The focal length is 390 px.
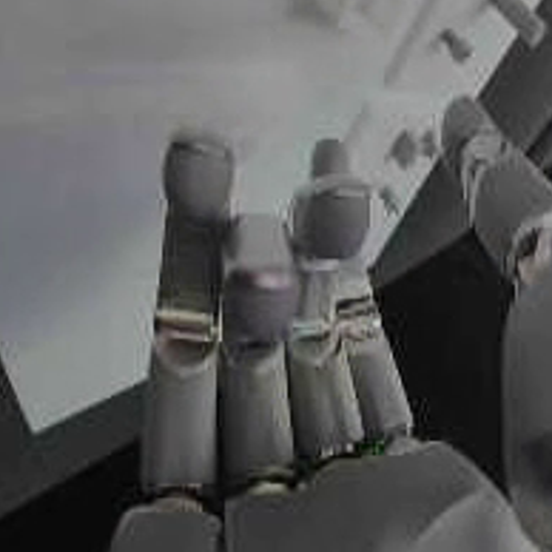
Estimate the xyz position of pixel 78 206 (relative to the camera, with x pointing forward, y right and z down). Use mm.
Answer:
(170, -91, -22)

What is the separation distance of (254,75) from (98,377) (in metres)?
0.201

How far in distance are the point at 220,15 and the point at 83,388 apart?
0.724 feet

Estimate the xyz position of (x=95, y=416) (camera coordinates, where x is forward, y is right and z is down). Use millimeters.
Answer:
(309, -153, 91)

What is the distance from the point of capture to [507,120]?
0.429 m

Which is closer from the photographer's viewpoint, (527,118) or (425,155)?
(425,155)

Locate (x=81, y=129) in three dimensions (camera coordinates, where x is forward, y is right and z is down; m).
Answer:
(0.146, -0.080, -0.043)

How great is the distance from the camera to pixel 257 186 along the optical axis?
0.772ft

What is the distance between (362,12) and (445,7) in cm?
7.0

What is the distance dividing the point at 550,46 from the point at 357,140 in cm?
30.4

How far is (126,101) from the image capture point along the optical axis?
149mm

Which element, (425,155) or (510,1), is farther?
(425,155)

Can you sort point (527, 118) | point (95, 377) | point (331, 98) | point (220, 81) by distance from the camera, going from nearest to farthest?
1. point (220, 81)
2. point (331, 98)
3. point (95, 377)
4. point (527, 118)

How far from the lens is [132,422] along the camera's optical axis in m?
0.365

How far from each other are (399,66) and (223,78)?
0.119 metres

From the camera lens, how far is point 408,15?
0.188 meters

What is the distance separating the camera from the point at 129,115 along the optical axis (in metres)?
0.154

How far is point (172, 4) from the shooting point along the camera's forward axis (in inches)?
5.10

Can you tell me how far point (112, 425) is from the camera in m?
0.340

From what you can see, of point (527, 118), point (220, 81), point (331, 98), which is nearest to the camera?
point (220, 81)

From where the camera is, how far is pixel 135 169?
17.6 cm

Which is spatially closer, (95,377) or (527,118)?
(95,377)

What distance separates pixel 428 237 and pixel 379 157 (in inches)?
12.42
